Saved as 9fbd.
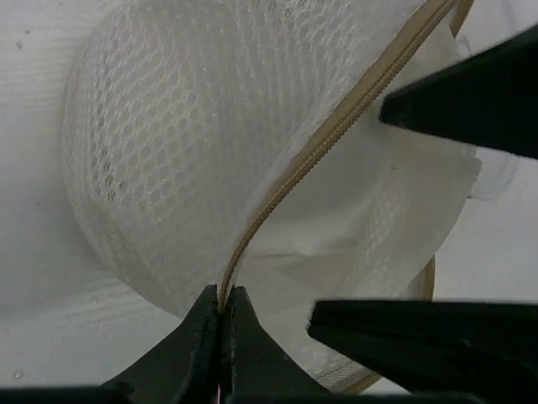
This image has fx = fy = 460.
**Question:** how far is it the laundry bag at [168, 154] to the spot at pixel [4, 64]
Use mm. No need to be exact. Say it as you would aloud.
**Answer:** Ninety-four millimetres

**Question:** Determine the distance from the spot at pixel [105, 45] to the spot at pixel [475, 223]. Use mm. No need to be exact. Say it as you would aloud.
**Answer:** Two hundred eighty-nine millimetres

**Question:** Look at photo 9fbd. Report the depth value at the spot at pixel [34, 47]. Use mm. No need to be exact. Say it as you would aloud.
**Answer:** One hundred ninety millimetres

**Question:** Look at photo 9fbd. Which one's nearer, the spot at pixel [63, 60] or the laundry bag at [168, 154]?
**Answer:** The laundry bag at [168, 154]

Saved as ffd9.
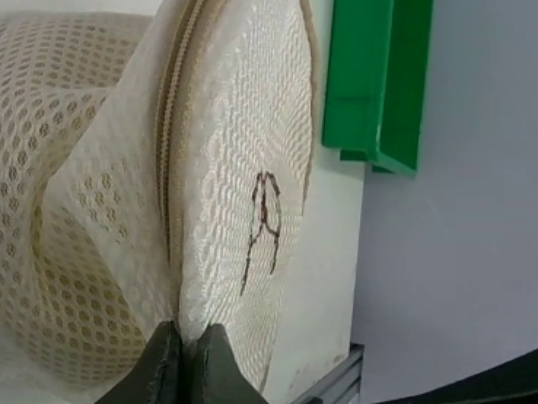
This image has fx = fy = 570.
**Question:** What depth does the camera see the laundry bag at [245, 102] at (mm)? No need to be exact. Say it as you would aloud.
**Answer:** One hundred fifty millimetres

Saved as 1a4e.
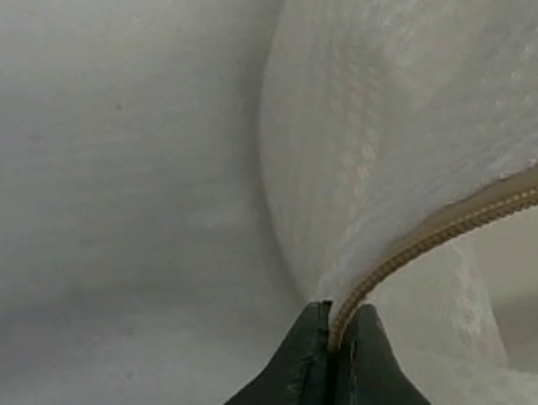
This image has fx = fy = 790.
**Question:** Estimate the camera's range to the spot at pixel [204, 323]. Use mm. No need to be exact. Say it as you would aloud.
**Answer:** Two hundred five millimetres

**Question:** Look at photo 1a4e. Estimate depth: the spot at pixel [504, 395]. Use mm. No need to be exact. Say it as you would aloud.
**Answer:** One hundred sixty-five millimetres

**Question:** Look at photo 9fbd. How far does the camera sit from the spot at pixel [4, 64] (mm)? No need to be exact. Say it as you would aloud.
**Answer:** One hundred eighty-five millimetres

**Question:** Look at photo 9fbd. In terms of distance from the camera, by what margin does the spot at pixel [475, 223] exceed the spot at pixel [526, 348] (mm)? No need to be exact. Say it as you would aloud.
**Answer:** Two hundred sixty-six millimetres

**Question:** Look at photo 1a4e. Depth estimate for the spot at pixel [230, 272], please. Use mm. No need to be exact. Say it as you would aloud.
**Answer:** Two hundred five millimetres

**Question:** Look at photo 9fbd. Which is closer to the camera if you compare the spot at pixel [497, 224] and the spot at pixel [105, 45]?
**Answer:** The spot at pixel [105, 45]

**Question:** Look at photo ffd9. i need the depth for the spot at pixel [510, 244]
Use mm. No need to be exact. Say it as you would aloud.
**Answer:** Seven hundred sixty-five millimetres

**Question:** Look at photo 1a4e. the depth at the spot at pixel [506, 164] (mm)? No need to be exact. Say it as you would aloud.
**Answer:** One hundred nineteen millimetres

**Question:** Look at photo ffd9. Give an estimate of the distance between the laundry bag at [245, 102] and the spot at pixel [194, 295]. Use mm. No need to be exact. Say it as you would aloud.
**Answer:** Fifty-two millimetres

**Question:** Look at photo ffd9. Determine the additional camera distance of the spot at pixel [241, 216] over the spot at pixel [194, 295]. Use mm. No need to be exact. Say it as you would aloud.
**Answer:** Twenty-four millimetres

